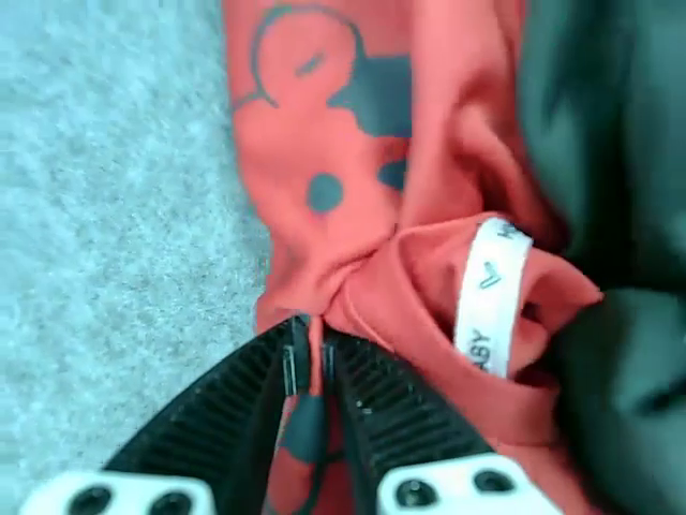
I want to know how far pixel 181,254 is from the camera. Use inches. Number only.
6
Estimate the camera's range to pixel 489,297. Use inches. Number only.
4
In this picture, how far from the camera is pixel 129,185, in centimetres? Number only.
16
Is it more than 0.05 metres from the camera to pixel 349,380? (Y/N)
Y
